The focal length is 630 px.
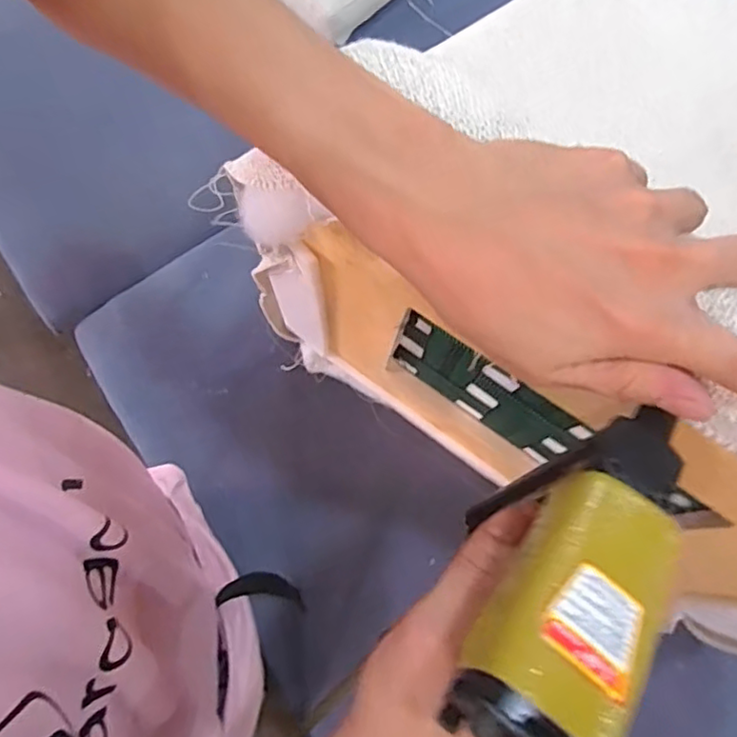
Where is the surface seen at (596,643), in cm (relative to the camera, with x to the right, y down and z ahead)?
(6.9, 8.0, 21.2)

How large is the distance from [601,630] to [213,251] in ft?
2.104

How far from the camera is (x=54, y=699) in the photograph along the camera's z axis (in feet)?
0.844

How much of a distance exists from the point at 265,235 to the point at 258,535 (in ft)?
1.416

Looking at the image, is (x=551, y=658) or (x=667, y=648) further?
(x=667, y=648)

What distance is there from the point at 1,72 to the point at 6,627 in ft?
2.379

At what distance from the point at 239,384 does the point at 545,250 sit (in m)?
0.545

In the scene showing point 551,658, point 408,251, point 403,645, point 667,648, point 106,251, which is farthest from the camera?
point 106,251

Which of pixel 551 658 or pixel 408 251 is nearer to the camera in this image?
pixel 551 658

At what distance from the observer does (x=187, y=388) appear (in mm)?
726

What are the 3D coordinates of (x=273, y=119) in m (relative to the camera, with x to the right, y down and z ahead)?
(-0.036, -0.095, 0.225)

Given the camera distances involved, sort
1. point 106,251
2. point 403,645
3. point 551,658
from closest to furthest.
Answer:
1. point 551,658
2. point 403,645
3. point 106,251

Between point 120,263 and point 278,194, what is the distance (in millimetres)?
532

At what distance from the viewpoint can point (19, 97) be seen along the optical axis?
0.720m

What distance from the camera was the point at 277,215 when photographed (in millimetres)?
316

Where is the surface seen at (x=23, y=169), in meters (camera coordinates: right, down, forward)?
(-0.436, -0.254, 0.753)

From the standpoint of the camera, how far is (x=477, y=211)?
0.220 m

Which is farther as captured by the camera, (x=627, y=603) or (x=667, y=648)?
(x=667, y=648)

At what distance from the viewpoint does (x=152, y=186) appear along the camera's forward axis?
2.445ft

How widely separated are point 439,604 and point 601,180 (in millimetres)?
172

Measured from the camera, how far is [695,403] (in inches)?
9.50

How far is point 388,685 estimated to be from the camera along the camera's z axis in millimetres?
270

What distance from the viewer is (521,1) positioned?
823 mm
